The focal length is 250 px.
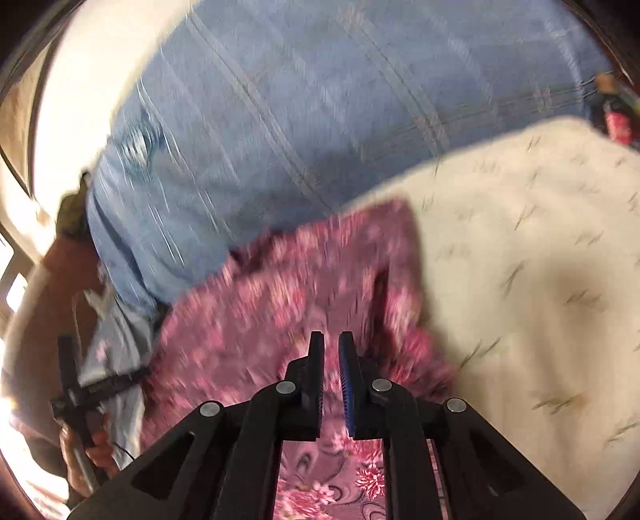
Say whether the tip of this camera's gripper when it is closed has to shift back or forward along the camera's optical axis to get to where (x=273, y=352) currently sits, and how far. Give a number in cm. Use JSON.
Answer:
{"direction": "forward", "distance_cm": 4.2}

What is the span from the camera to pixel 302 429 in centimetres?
6.3

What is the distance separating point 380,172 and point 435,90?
10.8cm

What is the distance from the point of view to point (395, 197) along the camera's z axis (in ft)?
0.687

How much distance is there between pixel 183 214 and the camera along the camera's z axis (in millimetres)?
339

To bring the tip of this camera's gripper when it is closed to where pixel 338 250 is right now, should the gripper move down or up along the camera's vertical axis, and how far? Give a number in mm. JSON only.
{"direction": "up", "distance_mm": 56}

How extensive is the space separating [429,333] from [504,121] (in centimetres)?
22.5

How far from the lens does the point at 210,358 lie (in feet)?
0.723

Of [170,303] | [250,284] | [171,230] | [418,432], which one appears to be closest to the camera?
[418,432]

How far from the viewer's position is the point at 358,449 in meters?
0.097

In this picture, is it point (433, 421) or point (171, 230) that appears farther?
point (171, 230)

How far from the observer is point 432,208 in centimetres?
17.3

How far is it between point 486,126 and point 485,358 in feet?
0.716

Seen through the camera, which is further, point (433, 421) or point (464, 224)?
point (464, 224)

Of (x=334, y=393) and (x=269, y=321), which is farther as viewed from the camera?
(x=269, y=321)

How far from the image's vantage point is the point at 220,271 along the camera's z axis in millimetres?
378

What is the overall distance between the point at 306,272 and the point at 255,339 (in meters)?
0.074

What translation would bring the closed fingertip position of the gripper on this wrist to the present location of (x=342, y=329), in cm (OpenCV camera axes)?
(1.0, -0.2, 1.9)

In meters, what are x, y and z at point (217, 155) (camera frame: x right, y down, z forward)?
(-0.140, -0.153, 0.273)

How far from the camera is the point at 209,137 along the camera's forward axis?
0.261 meters

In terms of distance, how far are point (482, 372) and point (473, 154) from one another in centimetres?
18.8

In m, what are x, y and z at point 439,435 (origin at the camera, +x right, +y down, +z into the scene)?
(0.036, 0.050, 0.058)

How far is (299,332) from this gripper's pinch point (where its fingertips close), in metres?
0.044

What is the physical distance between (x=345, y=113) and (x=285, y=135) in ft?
0.236

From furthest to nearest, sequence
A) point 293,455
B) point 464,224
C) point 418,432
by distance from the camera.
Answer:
1. point 464,224
2. point 293,455
3. point 418,432

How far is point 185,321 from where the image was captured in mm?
318

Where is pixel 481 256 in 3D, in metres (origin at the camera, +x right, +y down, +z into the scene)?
(0.092, -0.010, 0.123)
